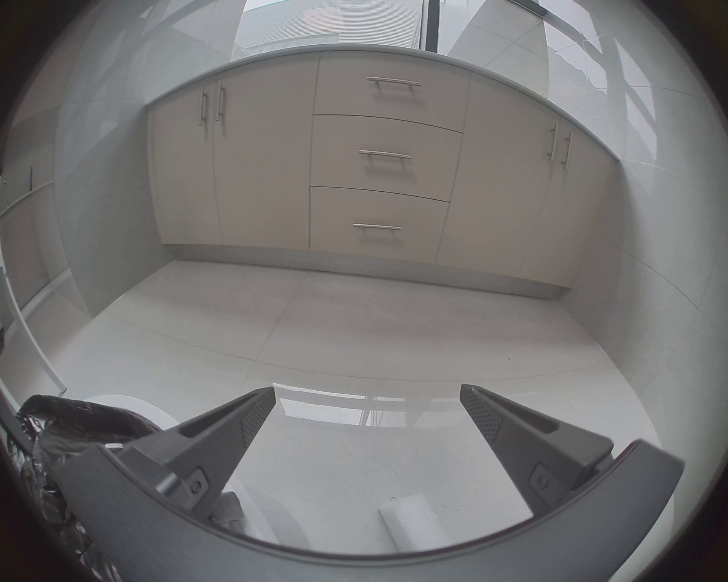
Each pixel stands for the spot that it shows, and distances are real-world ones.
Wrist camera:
Input: Measure the spot at (x=355, y=315) to the spot at (x=470, y=158), straight line. Use a full sentence.
Output: A straight line from the spot at (x=355, y=315) to the spot at (x=470, y=158) would be 0.598 m long.
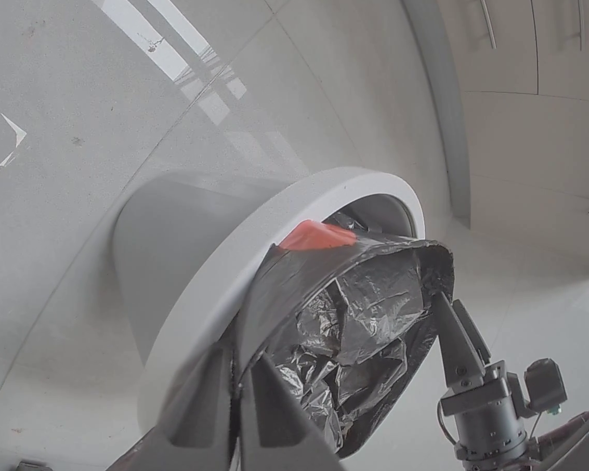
Input: Measure the spot at (x=95, y=241) to the spot at (x=433, y=191), straight line. Use a full sentence.
Output: A straight line from the spot at (x=95, y=241) to the spot at (x=433, y=191) would be 1.086 m long.
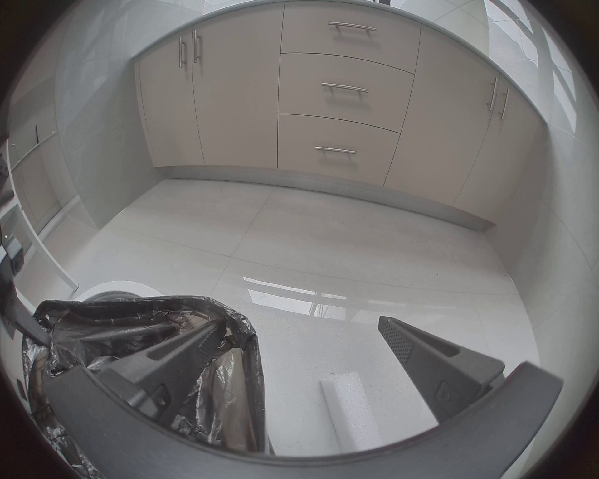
Input: Measure the spot at (x=300, y=184) to the spot at (x=183, y=149), straight line. Use a full sentence.
Output: A straight line from the spot at (x=300, y=184) to the spot at (x=183, y=149) would be 0.622 m long.
